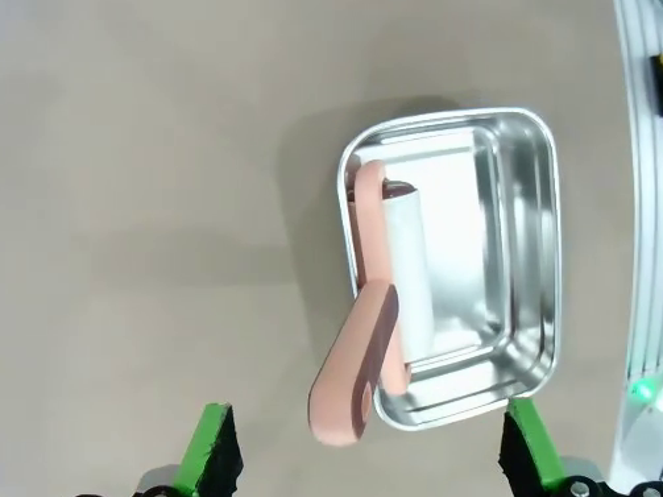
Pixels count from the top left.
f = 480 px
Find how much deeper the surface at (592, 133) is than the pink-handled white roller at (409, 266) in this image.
Something like 0.050 metres.
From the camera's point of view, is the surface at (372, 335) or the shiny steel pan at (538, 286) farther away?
My answer is the shiny steel pan at (538, 286).
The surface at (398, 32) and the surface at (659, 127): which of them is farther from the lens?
The surface at (659, 127) lies farther out.
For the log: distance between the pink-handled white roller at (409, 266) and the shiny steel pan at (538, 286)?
The distance is about 0.096 metres.
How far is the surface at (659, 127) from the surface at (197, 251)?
0.541 metres
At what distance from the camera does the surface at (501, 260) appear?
It's about 0.318 metres away.
